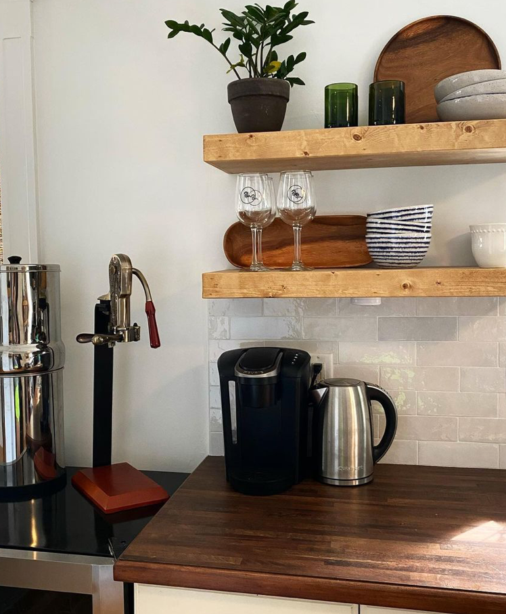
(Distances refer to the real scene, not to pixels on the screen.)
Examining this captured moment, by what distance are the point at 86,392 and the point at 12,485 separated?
0.39 m

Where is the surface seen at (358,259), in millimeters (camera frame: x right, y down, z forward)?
(286, -129, 1776)

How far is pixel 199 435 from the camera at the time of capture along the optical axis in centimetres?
193

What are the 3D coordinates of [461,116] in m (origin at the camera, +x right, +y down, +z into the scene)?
(0.48, -0.44, 1.51)

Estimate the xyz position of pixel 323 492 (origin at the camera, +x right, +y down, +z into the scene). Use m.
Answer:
(0.17, 0.45, 1.59)

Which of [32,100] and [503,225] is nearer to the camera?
[503,225]

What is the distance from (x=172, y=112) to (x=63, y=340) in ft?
2.50

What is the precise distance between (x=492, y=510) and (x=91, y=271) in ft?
4.17

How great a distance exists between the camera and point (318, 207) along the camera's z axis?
1.82m

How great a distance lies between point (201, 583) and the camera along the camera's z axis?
48.3 inches

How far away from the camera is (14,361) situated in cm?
166

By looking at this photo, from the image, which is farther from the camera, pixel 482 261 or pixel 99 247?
pixel 99 247

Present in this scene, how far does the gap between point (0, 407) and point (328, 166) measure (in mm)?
1059

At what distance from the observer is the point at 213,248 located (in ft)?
6.15

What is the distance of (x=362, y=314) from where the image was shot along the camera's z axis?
1.80 m

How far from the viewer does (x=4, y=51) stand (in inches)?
76.9

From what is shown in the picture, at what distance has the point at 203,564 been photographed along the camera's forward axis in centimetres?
124

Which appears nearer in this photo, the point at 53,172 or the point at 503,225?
the point at 503,225

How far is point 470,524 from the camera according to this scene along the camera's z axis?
140 centimetres

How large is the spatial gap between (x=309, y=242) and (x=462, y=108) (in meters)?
0.52

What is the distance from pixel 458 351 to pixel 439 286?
33 centimetres
